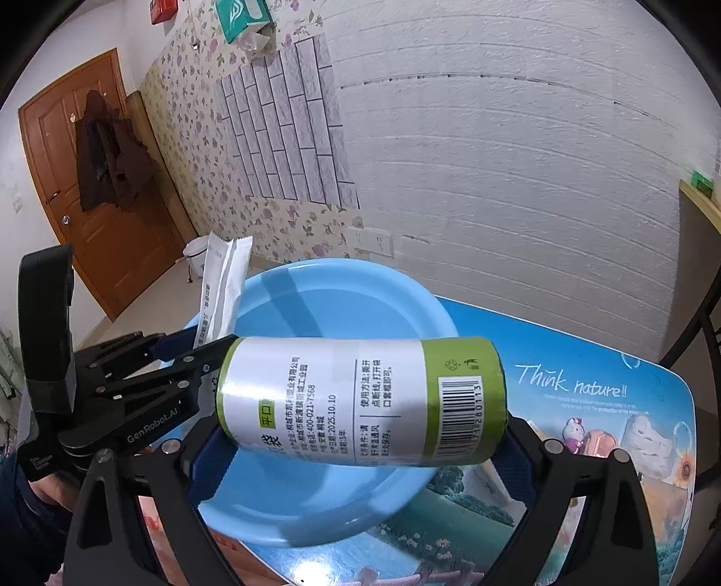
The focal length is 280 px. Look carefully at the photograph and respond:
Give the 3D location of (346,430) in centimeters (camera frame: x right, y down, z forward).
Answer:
(-0.4, 3.5, 7.6)

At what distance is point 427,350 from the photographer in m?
0.09

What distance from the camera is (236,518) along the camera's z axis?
11.1cm

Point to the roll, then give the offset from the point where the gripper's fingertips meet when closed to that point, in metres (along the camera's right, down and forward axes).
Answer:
(361, 401), offset (-0.001, -0.010, -0.052)

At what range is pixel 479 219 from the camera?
645 mm

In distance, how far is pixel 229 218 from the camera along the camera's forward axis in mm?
1404

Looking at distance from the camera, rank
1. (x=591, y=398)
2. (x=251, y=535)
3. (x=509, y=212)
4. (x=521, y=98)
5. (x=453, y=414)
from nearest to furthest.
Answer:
1. (x=453, y=414)
2. (x=251, y=535)
3. (x=591, y=398)
4. (x=521, y=98)
5. (x=509, y=212)

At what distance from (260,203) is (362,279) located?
3.591ft

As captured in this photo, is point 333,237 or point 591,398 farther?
point 333,237

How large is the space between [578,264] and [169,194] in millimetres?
2384

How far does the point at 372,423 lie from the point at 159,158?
2290mm

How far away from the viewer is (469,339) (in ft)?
0.29

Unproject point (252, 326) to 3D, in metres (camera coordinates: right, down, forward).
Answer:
(-0.118, 0.018, 0.282)

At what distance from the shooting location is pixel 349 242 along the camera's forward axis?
99.4 cm

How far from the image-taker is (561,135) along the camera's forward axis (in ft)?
1.23

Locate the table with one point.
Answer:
(609, 406)

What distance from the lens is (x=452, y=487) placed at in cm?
18.4

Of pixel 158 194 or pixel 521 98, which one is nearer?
pixel 521 98

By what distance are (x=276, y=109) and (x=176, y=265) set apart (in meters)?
1.69

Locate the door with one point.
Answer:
(112, 244)
